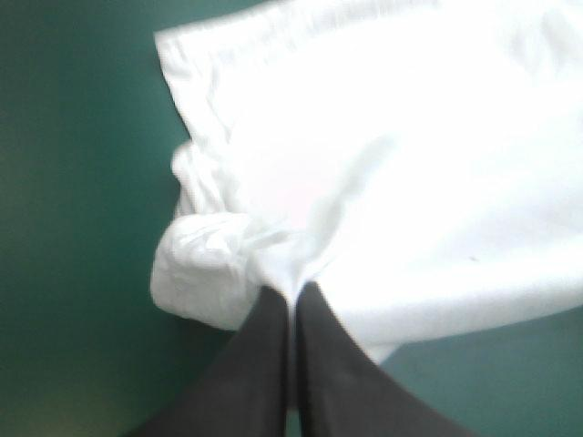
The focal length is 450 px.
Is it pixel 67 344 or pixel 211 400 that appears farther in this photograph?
pixel 67 344

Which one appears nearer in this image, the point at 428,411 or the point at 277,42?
the point at 428,411

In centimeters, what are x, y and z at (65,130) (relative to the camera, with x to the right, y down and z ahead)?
(-14.0, -4.1, 28.5)

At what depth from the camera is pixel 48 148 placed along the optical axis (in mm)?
281

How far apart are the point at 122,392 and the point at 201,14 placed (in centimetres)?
24.8

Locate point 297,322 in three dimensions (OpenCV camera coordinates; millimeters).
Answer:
(2, 27, 97)

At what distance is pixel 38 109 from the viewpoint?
0.289 m

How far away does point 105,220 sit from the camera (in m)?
0.268

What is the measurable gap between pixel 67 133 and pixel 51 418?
163 mm

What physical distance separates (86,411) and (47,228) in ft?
0.340

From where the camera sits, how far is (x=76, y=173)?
27.7 cm

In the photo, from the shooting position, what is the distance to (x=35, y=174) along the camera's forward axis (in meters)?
0.275

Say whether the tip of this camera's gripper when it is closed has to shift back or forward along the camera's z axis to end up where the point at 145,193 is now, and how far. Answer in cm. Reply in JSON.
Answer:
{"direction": "forward", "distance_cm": 15.5}

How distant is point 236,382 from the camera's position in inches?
2.86

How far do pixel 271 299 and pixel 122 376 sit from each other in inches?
6.95

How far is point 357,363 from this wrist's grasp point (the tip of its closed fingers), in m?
0.043

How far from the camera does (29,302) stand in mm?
251

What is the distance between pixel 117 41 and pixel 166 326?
193mm

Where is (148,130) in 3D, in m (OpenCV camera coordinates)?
(-0.089, -0.042, 0.288)

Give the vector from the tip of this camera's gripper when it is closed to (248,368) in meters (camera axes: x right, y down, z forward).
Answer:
(-0.008, -0.002, -0.043)

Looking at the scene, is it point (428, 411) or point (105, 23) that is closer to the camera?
point (428, 411)

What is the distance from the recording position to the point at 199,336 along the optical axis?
249 millimetres

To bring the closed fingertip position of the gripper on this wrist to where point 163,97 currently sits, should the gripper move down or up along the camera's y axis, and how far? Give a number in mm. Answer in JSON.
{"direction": "up", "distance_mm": 96}

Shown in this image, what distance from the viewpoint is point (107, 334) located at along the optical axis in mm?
248

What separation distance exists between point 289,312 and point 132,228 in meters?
0.191
